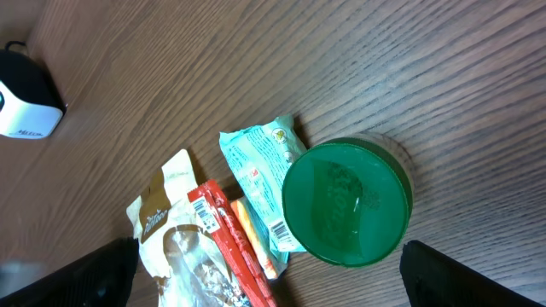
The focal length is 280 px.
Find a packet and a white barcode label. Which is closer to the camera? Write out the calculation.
Packet: pixel (262, 148), depth ≈ 22.3 cm
White barcode label: pixel (201, 207), depth ≈ 24.8 cm
Comparison: 22.3 < 24.8
Closer: packet
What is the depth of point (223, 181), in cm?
28.3
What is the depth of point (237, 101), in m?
0.266
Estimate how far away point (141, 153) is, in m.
0.343
